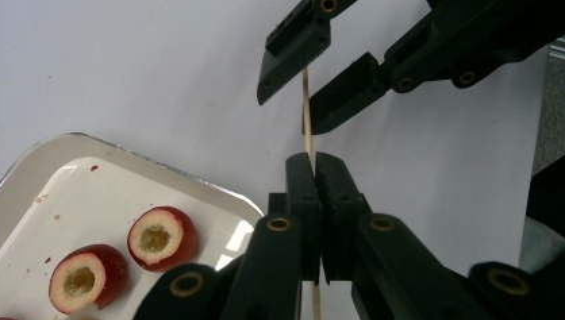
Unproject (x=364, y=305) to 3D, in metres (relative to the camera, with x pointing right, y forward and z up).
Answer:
(0.019, 0.067, -0.034)

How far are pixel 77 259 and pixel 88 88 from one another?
0.119 m

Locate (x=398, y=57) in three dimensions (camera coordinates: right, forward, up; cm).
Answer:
(4.6, 11.6, 4.1)

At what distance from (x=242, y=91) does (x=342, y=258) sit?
14.0 centimetres

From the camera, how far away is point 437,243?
151 millimetres

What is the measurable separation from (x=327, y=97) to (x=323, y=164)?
51 millimetres

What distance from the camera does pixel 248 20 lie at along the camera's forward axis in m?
0.211

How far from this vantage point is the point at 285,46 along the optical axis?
0.113m

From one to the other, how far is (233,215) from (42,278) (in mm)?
103

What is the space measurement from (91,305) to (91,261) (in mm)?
19

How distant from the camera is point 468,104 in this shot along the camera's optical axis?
0.586ft

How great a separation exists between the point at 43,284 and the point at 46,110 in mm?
110

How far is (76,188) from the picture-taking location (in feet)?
0.548

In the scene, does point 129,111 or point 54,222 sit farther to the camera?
point 129,111

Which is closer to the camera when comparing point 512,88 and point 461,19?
point 461,19

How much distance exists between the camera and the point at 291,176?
9.0 centimetres

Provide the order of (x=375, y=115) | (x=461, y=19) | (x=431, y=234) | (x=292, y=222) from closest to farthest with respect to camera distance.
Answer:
1. (x=292, y=222)
2. (x=461, y=19)
3. (x=431, y=234)
4. (x=375, y=115)

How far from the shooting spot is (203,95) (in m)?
0.190

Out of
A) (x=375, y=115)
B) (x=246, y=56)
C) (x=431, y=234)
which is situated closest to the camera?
(x=431, y=234)

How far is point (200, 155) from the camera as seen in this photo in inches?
6.87

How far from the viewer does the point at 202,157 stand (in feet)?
0.572

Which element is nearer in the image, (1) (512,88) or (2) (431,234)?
(2) (431,234)

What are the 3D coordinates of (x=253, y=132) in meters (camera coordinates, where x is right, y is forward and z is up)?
(-0.018, 0.179, 0.016)
